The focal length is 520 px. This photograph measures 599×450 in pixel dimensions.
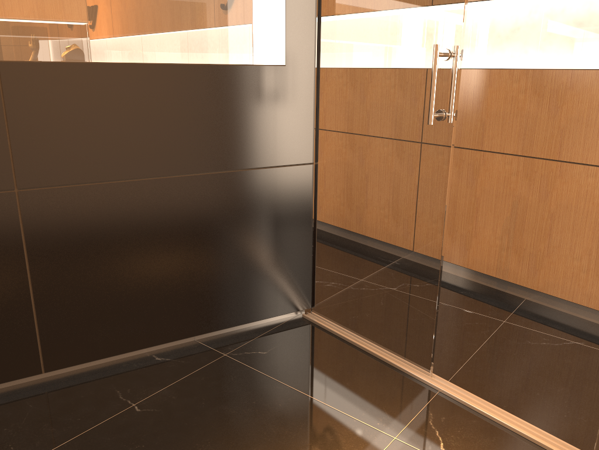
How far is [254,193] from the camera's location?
9.01ft

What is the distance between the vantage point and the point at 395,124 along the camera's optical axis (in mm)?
2395

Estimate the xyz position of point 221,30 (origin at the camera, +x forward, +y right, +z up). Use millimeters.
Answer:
(2447, -368, 917)

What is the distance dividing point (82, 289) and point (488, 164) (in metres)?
2.54

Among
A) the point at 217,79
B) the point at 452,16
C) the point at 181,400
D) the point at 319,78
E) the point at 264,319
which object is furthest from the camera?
the point at 264,319

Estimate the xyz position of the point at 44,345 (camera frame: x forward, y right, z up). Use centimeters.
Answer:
(241, -118, -56)

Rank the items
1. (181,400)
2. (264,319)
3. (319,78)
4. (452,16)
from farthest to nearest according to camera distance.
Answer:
(264,319) > (319,78) > (181,400) > (452,16)

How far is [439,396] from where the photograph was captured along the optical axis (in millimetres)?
2381

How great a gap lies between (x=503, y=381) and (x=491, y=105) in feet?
5.67

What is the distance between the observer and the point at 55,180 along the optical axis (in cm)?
225

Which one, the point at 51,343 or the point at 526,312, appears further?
the point at 526,312

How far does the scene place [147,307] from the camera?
261 cm

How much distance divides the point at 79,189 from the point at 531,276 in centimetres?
269

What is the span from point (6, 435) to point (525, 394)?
2261 millimetres

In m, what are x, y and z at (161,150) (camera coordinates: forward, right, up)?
(2.45, -0.65, 0.35)

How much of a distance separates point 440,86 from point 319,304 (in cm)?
145

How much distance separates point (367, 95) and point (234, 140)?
2.28ft

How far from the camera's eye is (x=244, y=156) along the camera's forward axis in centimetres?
266

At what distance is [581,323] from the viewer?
10.1 feet

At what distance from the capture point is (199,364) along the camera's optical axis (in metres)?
2.62

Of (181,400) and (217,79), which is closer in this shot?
(181,400)

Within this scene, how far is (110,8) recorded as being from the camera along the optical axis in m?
2.19

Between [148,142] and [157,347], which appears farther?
[157,347]
